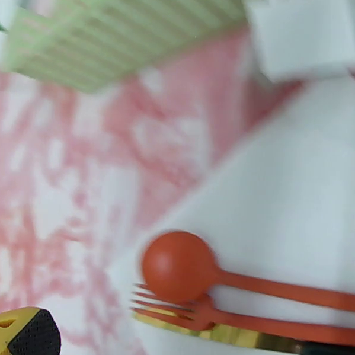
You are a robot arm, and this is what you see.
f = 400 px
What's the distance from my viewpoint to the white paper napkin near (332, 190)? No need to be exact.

185 mm

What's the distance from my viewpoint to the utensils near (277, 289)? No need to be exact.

189 mm

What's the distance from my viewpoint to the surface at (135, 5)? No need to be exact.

210 mm

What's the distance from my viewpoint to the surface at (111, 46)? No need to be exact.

248 mm

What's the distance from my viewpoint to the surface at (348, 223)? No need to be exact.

177 mm

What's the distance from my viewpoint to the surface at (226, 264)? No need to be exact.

214 mm

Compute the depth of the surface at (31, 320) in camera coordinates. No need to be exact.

89 mm

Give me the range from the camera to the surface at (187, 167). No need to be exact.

244 mm

